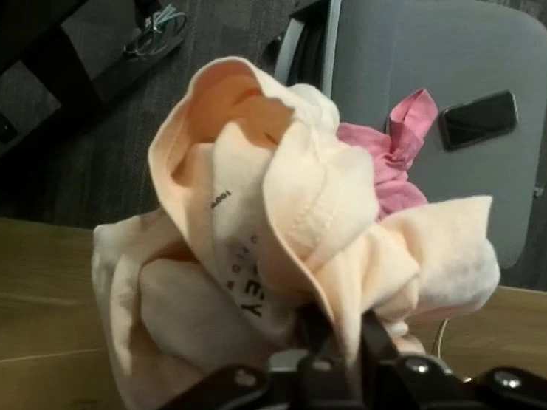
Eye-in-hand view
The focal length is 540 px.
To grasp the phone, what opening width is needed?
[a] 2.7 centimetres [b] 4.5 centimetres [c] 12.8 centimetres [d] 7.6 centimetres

[d]

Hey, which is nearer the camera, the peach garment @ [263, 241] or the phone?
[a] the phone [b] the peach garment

[b]

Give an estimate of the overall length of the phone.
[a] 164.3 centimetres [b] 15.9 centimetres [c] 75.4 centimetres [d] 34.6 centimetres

[b]

